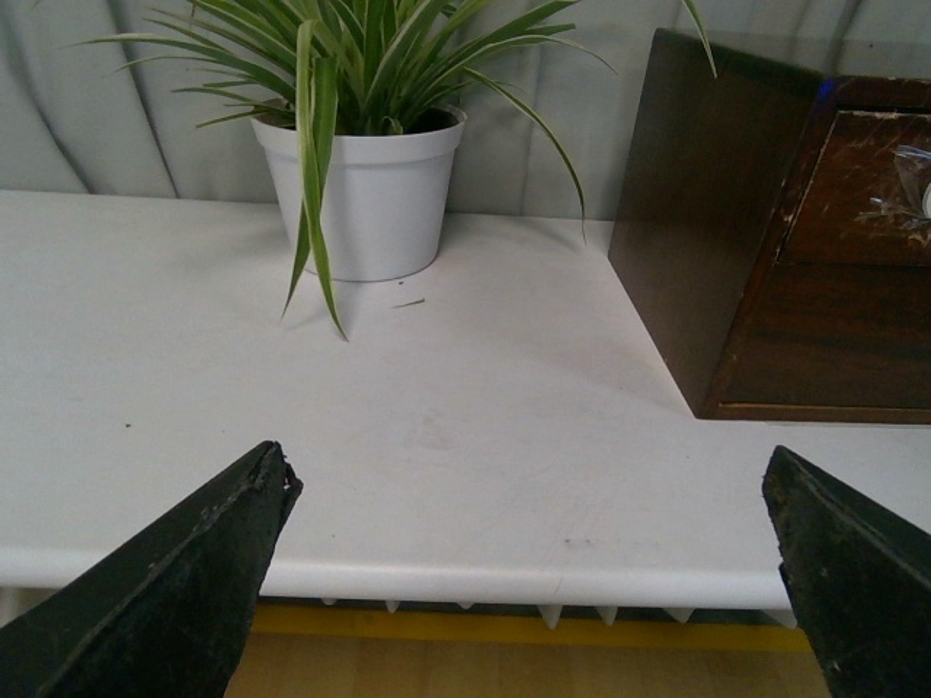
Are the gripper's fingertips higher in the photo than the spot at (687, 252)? no
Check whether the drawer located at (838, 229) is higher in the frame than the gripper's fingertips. yes
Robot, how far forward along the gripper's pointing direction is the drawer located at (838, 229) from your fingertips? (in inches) 9.0 inches
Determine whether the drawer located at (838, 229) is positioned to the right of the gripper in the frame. yes
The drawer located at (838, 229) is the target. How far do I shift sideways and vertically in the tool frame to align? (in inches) right by 7.7 inches and down by 1.2 inches
